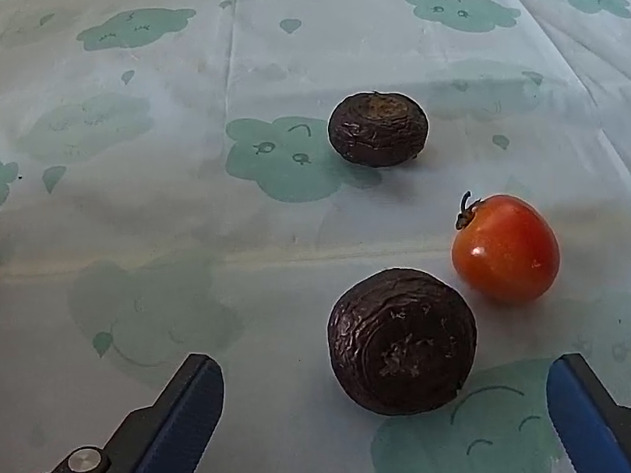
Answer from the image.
To put the dark brown wrinkled fruit located at (400,329) where the red tomato located at (504,252) is, should it go right or left in the photo?
(A) left (B) right
B
Is the width of the dark brown wrinkled fruit located at (400,329) greater than 70mm?
(A) No (B) Yes
A
In the camera image, is the dark brown wrinkled fruit located at (400,329) up or down from the red tomato located at (504,252)?
(A) up (B) down
B
With the gripper camera view in mind, would the red tomato located at (504,252) be narrower than 50mm?
(A) Yes (B) No
A
